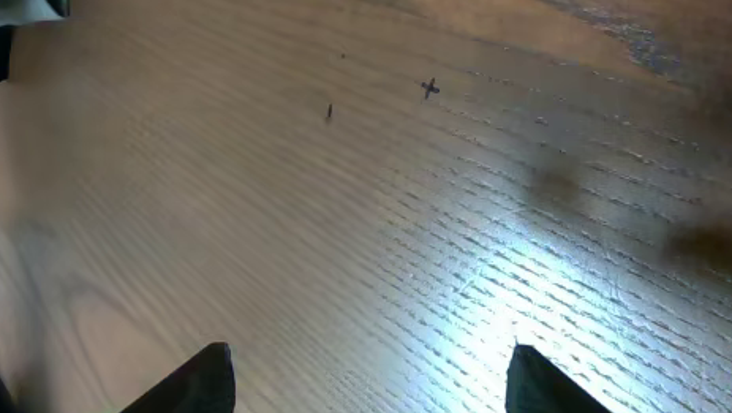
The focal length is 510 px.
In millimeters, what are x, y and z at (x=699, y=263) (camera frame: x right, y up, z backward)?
(70, -12, -106)

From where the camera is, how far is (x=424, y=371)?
0.155 metres

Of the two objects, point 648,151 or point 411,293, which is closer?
point 648,151

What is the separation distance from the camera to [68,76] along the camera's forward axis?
28.2 centimetres

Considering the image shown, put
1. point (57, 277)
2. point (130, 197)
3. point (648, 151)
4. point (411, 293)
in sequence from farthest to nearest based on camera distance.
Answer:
point (57, 277), point (130, 197), point (411, 293), point (648, 151)

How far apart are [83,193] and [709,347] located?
0.299m

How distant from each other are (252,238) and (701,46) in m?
0.154

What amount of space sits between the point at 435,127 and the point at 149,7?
15.4 centimetres

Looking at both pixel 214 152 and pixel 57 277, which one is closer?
pixel 214 152

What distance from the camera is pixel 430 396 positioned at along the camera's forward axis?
0.155 m

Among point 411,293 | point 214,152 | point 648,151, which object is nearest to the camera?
point 648,151

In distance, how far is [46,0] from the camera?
268mm

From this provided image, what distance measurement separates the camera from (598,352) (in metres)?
0.121

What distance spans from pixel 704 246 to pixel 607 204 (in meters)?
0.020

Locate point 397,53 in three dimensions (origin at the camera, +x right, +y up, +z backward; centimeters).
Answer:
(0.9, 4.4, -14.5)

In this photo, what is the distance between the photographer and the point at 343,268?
0.559ft

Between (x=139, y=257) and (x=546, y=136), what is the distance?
0.211 meters

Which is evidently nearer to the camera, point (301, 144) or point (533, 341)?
point (533, 341)

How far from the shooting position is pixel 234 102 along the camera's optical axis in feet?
0.637

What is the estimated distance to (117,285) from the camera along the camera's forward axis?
0.277 metres

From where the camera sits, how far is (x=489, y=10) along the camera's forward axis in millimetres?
127

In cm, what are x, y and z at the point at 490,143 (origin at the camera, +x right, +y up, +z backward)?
(3.2, 1.6, -13.2)

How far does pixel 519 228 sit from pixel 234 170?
0.379 feet
